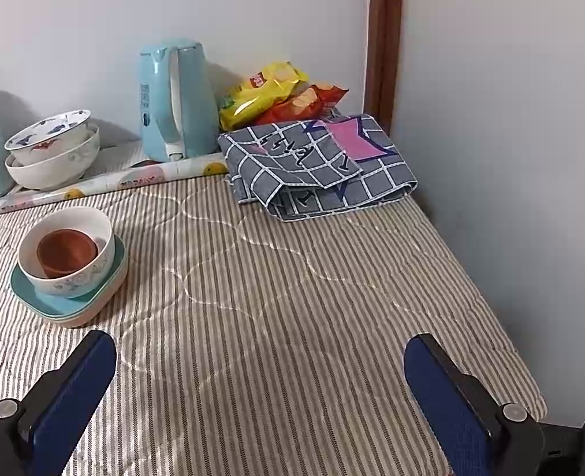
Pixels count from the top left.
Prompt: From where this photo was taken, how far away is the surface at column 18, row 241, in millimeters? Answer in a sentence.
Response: Relative to the camera, the surface at column 18, row 241 sits at a depth of 442 mm.

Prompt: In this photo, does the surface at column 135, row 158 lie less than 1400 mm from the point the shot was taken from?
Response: Yes

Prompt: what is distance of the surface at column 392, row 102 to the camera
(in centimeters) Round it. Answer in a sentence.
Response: Measured from the camera, the surface at column 392, row 102 is 75 cm away.

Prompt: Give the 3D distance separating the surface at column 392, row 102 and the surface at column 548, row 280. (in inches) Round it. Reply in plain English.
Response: Straight-line distance, the surface at column 392, row 102 to the surface at column 548, row 280: 20 in.

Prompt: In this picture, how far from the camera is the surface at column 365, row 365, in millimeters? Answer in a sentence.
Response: Relative to the camera, the surface at column 365, row 365 sits at a depth of 333 mm.

